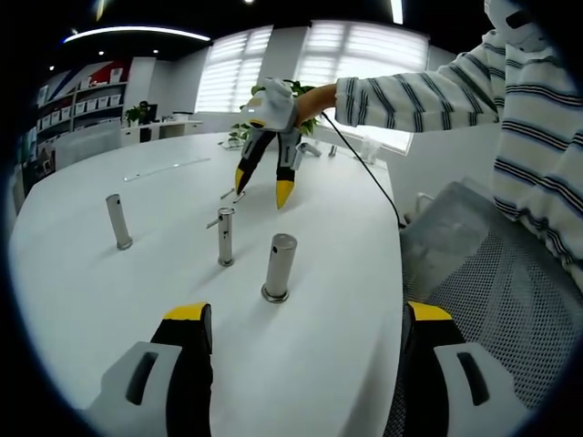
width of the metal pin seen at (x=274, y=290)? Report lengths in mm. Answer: 18
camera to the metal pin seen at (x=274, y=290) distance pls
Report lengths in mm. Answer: 164
